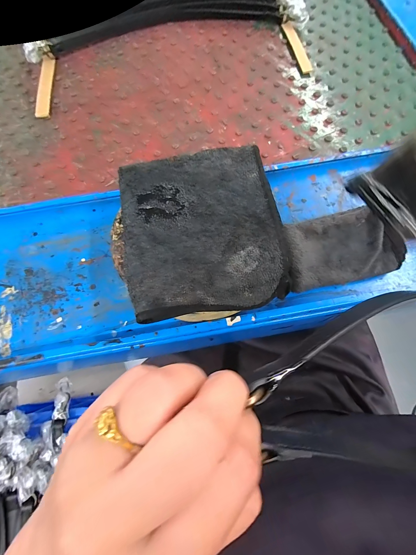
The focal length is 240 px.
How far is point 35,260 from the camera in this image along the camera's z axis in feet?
0.995

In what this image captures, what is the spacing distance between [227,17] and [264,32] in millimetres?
89

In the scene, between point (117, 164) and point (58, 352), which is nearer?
point (58, 352)

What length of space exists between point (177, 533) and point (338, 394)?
0.443 m

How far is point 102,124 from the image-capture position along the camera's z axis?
0.408 m

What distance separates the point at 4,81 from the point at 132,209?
1.558 ft

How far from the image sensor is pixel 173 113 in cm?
40.6

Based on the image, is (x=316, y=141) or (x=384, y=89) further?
(x=384, y=89)

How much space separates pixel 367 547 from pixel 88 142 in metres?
0.539

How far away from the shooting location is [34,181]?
14.58 inches

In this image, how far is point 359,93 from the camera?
41.3cm

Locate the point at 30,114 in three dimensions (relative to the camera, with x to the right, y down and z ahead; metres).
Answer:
(-0.309, -0.284, 0.424)

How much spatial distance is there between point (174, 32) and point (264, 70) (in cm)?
20.9

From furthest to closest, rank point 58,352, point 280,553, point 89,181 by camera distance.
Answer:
1. point 89,181
2. point 58,352
3. point 280,553

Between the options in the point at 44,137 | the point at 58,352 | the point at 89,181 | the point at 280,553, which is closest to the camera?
the point at 280,553

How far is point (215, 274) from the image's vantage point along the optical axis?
0.707 ft

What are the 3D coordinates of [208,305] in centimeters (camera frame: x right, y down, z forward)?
(0.1, 2.5, 21.3)

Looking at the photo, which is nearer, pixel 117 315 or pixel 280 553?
pixel 280 553

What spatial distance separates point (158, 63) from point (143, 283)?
464 millimetres

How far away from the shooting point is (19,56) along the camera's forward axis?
1.574 feet

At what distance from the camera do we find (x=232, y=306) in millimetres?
216

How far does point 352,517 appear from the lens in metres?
0.162

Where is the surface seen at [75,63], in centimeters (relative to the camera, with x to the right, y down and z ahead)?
(-25.3, -40.7, 46.3)
